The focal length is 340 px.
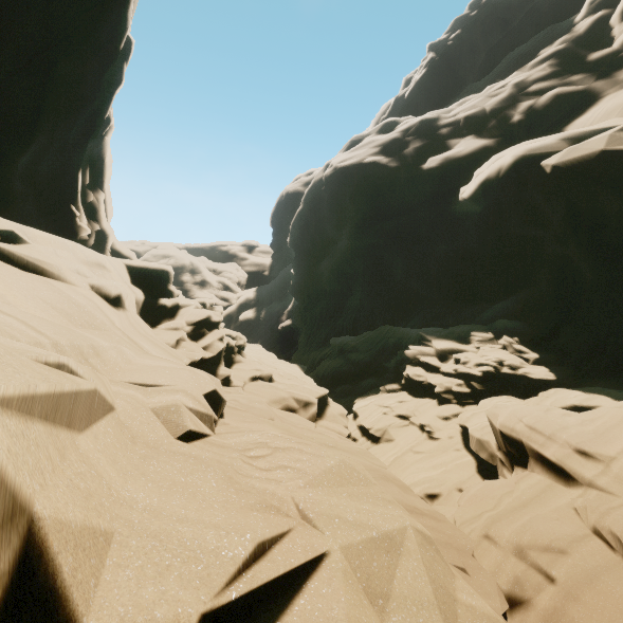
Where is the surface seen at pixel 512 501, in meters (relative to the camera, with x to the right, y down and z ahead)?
(5.28, 5.01, 9.10)

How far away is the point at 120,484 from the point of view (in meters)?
1.68

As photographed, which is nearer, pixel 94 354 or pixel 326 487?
pixel 326 487

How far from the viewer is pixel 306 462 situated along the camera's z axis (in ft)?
9.79

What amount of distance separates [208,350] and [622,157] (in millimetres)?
22315

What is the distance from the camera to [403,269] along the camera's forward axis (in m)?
33.5

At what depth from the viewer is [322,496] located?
2.60 meters

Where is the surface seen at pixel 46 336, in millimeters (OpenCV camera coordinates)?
(-2164, 205, 2714)

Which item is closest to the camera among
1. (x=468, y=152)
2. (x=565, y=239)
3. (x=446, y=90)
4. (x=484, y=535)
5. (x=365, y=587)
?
(x=365, y=587)

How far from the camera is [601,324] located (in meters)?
17.8

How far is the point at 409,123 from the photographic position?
1674 inches

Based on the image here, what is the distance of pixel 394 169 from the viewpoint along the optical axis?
37.8m

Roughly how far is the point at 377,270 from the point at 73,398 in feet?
124

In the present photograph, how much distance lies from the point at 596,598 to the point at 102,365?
908 centimetres

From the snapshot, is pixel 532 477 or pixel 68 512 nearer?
pixel 68 512

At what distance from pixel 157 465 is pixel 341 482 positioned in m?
1.55

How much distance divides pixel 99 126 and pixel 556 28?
51.8 meters

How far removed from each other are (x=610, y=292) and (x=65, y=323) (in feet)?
75.6

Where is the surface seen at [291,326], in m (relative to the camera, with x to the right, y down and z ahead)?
(-3.71, 2.65, 61.57)

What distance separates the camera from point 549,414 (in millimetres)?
10754

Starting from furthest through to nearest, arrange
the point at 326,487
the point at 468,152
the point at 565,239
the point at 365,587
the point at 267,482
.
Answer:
the point at 468,152 > the point at 565,239 > the point at 326,487 > the point at 267,482 > the point at 365,587

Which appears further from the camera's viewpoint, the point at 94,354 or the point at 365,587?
the point at 94,354

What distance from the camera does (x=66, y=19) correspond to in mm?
12851
